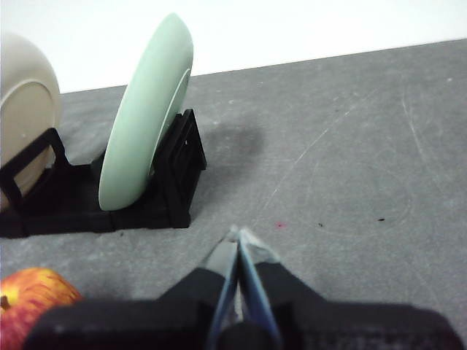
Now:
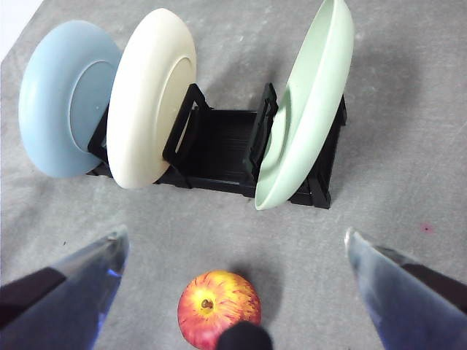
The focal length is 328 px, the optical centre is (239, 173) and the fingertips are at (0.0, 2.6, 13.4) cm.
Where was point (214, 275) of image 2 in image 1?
[24, 270]
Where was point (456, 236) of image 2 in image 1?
[306, 226]
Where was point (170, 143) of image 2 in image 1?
[9, 167]
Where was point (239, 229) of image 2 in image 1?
[80, 264]
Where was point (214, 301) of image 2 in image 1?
[16, 294]
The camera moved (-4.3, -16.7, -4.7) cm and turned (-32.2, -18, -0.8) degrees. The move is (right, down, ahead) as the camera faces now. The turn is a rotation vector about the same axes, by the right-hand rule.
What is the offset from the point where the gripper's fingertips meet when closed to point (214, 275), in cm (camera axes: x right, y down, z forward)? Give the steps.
Same point in image 1: (24, 270)
Lens distortion: small
Without the rotation = (24, 270) rotated by (32.2, 18, 0.8) degrees = (151, 77)
Disparity in y = 77 - 275 = -198 px
Pixels from centre = 77 - 173 = -96 px
Depth = (focal length * move down - pixels from centre * move ahead) / disparity = (328 * (-16.7) - (-96) * (-4.7)) / (-198) = (-5477.6 - 451.2) / (-198) = -5928.8 / (-198) = 29.9 cm
Right of the camera = (x - centre x) * depth / focal length = (214 - 239) * 29.9 / 328 = -2.3 cm
Down from the camera = (y - centre y) * depth / focal length = (275 - 173) * 29.9 / 328 = 9.3 cm
Offset = (right, down, depth) - fingertips = (-2.3, 9.3, 29.9) - (0.0, 2.6, 13.4) = (-2.3, 6.7, 16.5) cm
Is that point where the fingertips would close? no
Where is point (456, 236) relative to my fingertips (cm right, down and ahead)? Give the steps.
Same point in image 1: (306, 226)
Lens distortion: small
Without the rotation = (306, 226) rotated by (32.2, 18, 0.8) degrees = (439, 28)
Disparity in y = 28 - 236 = -208 px
Pixels from centre = 28 - 173 = -145 px
Depth = (focal length * move down - pixels from centre * move ahead) / disparity = (328 * (-16.7) - (-145) * (-4.7)) / (-208) = (-5477.6 - 681.5) / (-208) = -6159.1 / (-208) = 29.6 cm
Right of the camera = (x - centre x) * depth / focal length = (456 - 239) * 29.6 / 328 = 19.6 cm
Down from the camera = (y - centre y) * depth / focal length = (236 - 173) * 29.6 / 328 = 5.7 cm
Offset = (right, down, depth) - fingertips = (19.6, 5.7, 29.6) - (0.0, 2.6, 13.4) = (19.6, 3.1, 16.2) cm
Is that point where the fingertips would close? no
